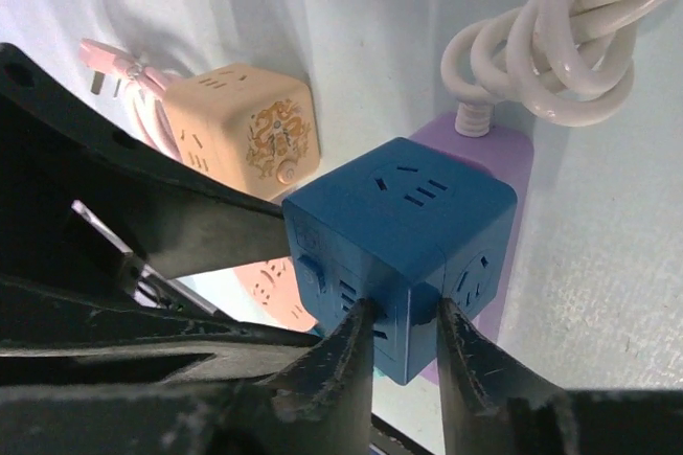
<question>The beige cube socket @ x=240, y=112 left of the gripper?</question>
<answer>Yes</answer>
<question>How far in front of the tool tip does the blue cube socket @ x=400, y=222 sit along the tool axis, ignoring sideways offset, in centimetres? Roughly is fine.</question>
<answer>Something like 2 centimetres.</answer>
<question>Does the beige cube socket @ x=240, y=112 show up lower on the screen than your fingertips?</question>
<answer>No.</answer>
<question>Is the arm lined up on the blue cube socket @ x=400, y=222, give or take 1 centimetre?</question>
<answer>No</answer>
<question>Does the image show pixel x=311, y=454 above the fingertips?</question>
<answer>No.</answer>
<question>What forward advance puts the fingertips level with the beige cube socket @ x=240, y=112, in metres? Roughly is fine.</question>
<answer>It's 0.11 metres.</answer>
